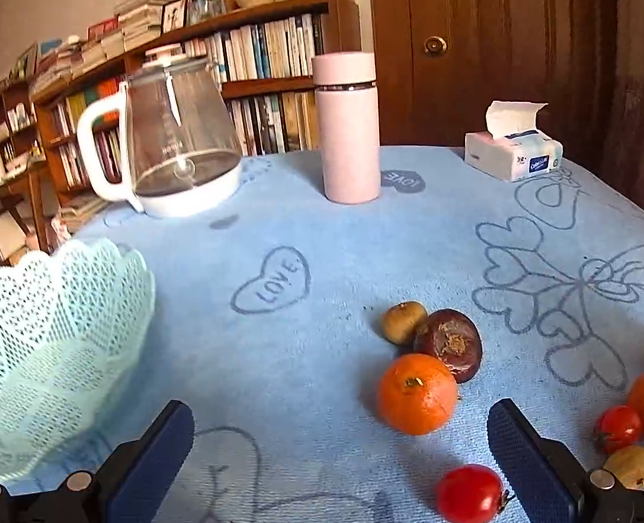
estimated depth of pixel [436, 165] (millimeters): 471
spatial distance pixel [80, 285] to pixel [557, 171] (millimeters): 596
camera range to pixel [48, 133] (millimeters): 1452
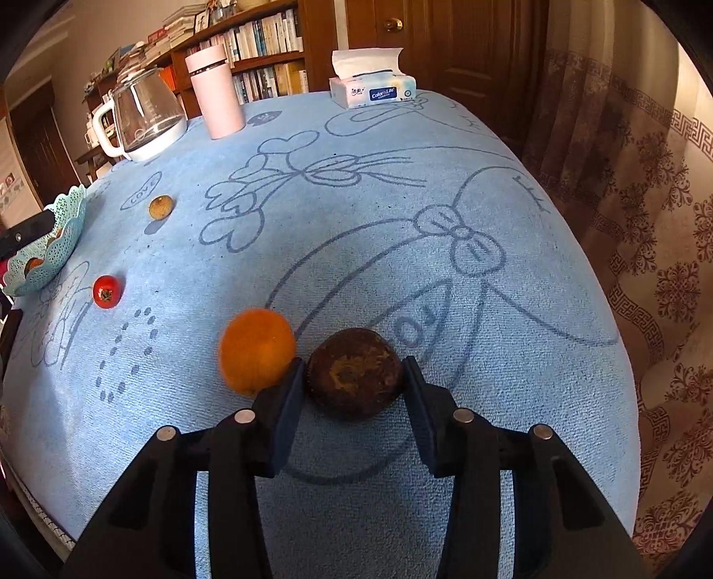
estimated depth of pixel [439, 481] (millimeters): 88
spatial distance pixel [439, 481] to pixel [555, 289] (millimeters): 135
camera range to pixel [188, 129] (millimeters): 424
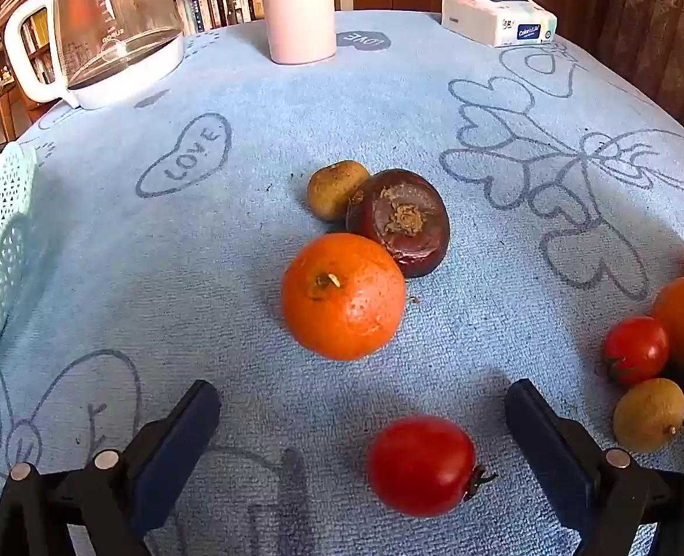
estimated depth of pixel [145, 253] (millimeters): 150
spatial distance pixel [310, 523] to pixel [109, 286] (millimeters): 131
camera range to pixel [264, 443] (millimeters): 100
